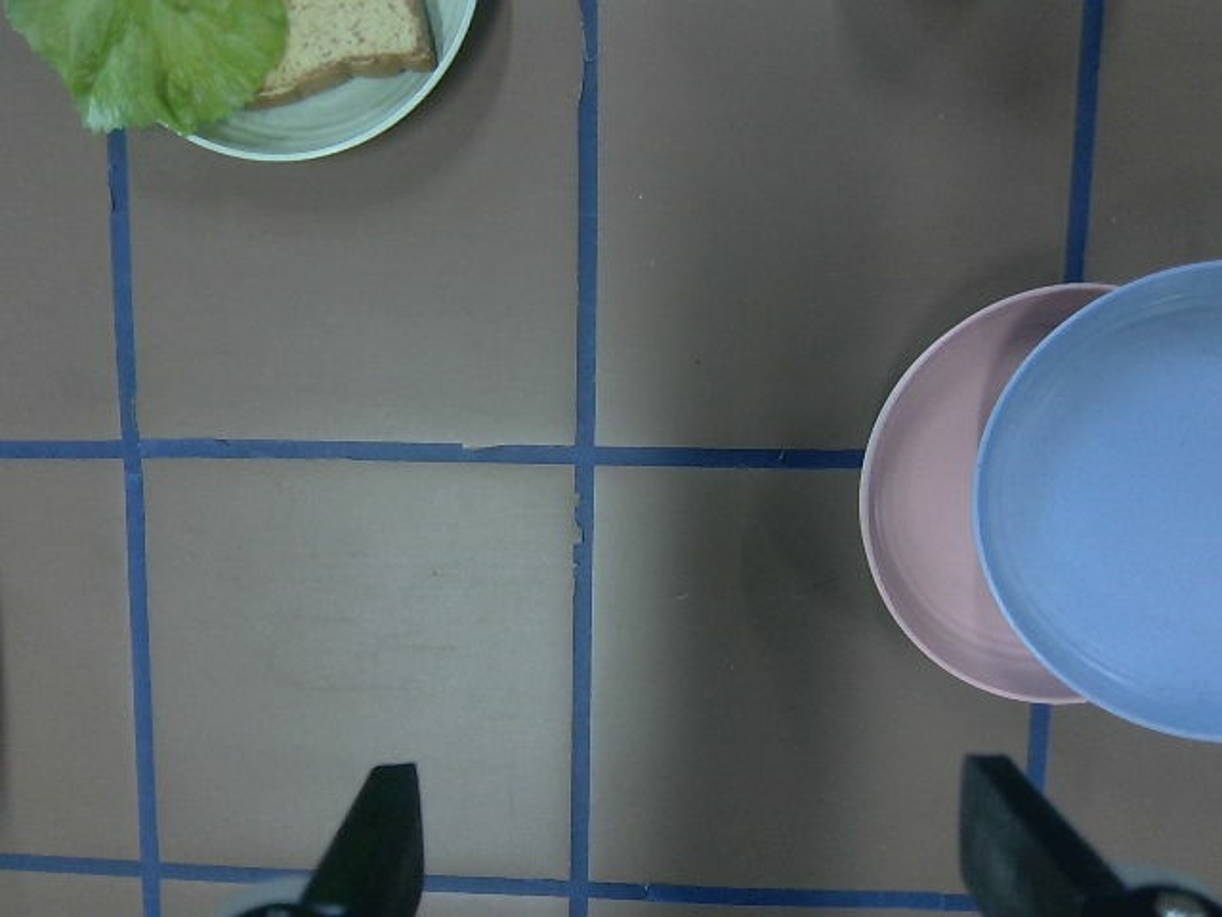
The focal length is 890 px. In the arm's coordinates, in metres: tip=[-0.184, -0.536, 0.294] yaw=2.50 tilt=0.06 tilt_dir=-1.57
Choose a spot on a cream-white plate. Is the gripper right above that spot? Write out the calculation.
Cream-white plate: pixel (346, 115)
Going straight down, the gripper lands at: (667, 535)
Offset right in the image ≈ -0.155 m
Offset up in the image ≈ 0.215 m
Image right, in the arm's axes = (cos(yaw), sin(yaw)) = (cos(2.50), sin(2.50)) = (-0.801, 0.598)
Image up, in the arm's axes = (-sin(yaw), cos(yaw)) = (-0.598, -0.801)
Move = offset right * image right + offset up * image up = -0.155 * (-0.801, 0.598) + 0.215 * (-0.598, -0.801) = (-0.004, -0.265) m
New position = tip + move = (-0.184, -0.536) + (-0.004, -0.265) = (-0.188, -0.801) m
Distance to move = sqrt((-0.004)^2 + (-0.265)^2) = 0.265 m
Lined up (within 0.02 m)? 0.265 >= 0.02, so no
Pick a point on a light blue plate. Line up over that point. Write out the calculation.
Light blue plate: pixel (1100, 447)
Going straight down, the gripper lands at: (667, 535)
Offset right in the image ≈ 0.214 m
Offset up in the image ≈ 0.043 m
Image right, in the arm's axes = (cos(yaw), sin(yaw)) = (cos(2.50), sin(2.50)) = (-0.801, 0.598)
Image up, in the arm's axes = (-sin(yaw), cos(yaw)) = (-0.598, -0.801)
Move = offset right * image right + offset up * image up = 0.214 * (-0.801, 0.598) + 0.043 * (-0.598, -0.801) = (-0.197, 0.094) m
New position = tip + move = (-0.184, -0.536) + (-0.197, 0.094) = (-0.381, -0.442) m
Distance to move = sqrt((-0.197)^2 + 0.094^2) = 0.218 m
Already lined up (within 0.02 m)? 0.218 >= 0.02, so no
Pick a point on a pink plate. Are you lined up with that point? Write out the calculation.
Pink plate: pixel (919, 469)
Going straight down, the gripper lands at: (667, 535)
Offset right in the image ≈ 0.128 m
Offset up in the image ≈ 0.033 m
Image right, in the arm's axes = (cos(yaw), sin(yaw)) = (cos(2.50), sin(2.50)) = (-0.801, 0.598)
Image up, in the arm's axes = (-sin(yaw), cos(yaw)) = (-0.598, -0.801)
Move = offset right * image right + offset up * image up = 0.128 * (-0.801, 0.598) + 0.033 * (-0.598, -0.801) = (-0.122, 0.050) m
New position = tip + move = (-0.184, -0.536) + (-0.122, 0.050) = (-0.306, -0.486) m
Distance to move = sqrt((-0.122)^2 + 0.050^2) = 0.132 m
Lined up (within 0.02 m)? 0.132 >= 0.02, so no
